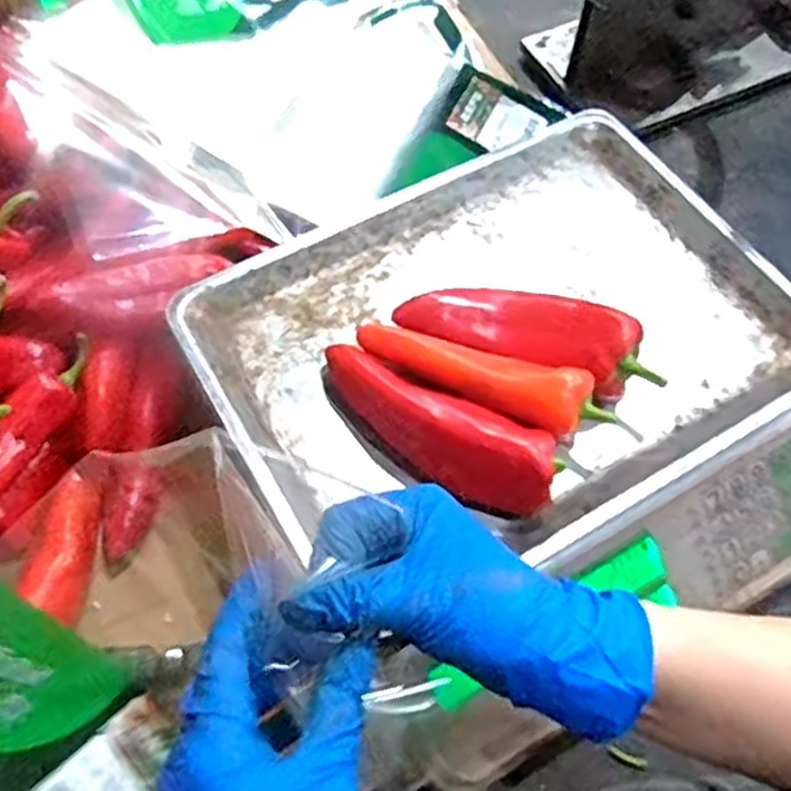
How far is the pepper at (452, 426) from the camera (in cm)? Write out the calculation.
Opposite edges: (323, 386), (550, 489)
Real span: about 13.5 cm
Apparent span = sqrt((550 - 323)^2 + (489 - 386)^2) = 249 px
Focal length: about 830 px
Depth = focal length * real span / apparent span = 830 * 13.5 / 249 = 45.0 cm
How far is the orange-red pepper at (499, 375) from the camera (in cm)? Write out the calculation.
Opposite edges: (377, 357), (606, 411)
Real span: about 13.0 cm
Apparent span = sqrt((606 - 377)^2 + (411 - 357)^2) = 235 px
Depth = focal length * real span / apparent span = 830 * 13.0 / 235 = 45.9 cm
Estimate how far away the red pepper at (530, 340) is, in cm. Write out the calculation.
Opposite edges: (428, 292), (665, 386)
Real span: about 14.6 cm
Apparent span = sqrt((665 - 428)^2 + (386 - 292)^2) = 255 px
Depth = focal length * real span / apparent span = 830 * 14.6 / 255 = 47.5 cm
